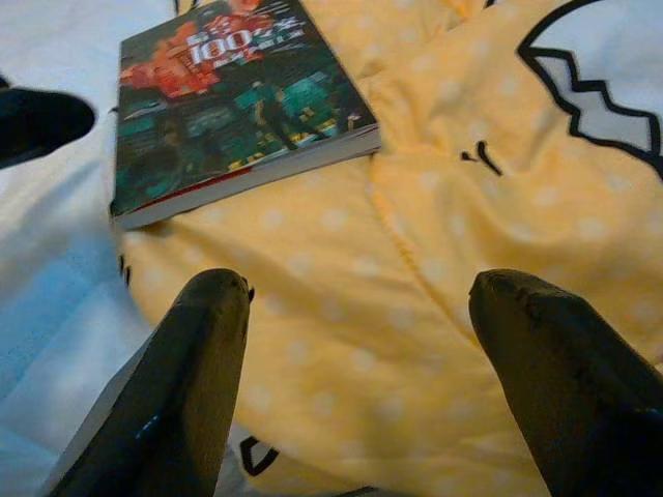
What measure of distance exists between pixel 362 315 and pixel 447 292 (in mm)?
39

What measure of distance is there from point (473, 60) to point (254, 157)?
13.3 centimetres

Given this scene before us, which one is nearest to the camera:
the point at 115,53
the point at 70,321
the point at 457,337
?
the point at 457,337

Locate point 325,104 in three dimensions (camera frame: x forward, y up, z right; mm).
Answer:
(228, 77, -3)

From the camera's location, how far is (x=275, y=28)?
11.32 inches

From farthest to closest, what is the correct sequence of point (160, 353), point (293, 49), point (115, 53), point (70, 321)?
point (115, 53) > point (293, 49) > point (70, 321) > point (160, 353)

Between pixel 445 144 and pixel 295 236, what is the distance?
93 mm

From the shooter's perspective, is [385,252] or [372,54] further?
[372,54]

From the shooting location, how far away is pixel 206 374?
0.07m

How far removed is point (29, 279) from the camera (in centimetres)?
24.4

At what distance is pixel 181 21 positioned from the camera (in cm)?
32.2

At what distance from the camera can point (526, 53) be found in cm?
22.8

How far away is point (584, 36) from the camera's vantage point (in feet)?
0.74

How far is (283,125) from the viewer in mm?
225

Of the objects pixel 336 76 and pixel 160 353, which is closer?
pixel 160 353

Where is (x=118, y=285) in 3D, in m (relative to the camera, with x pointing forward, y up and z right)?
(0.239, -0.022, -0.121)

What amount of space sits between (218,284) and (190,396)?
3.1 cm

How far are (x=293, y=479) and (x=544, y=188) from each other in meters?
0.20

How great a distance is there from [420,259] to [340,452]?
0.10 meters

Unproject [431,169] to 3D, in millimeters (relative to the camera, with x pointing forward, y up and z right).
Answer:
(210, 38, 50)

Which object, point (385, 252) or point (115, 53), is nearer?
point (385, 252)

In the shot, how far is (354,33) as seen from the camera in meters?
0.28

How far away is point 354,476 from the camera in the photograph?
19.4cm
